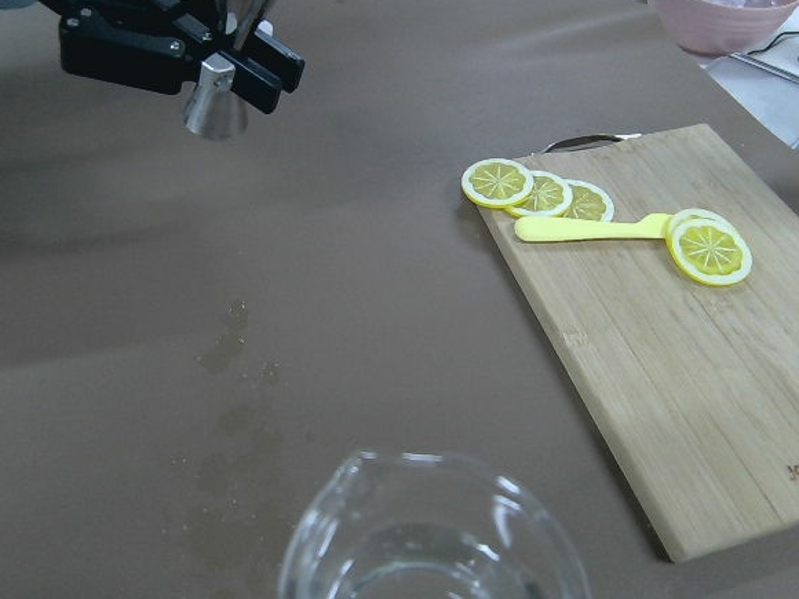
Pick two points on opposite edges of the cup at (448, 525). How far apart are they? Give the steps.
Real size ≈ 15.1 cm
Opposite edges: (298, 525), (558, 525)
Size in the image = 558 - 298 = 260 px
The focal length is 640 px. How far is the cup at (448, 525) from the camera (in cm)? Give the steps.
Depth = focal length · real size / size in the image = 640 · 15.1 / 260 = 37.2 cm
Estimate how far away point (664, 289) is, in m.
0.460
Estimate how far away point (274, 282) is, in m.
0.487
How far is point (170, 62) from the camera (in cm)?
35.2
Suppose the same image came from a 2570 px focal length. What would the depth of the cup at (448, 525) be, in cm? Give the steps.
Depth = focal length · real size / size in the image = 2570 · 15.1 / 260 = 149.3 cm
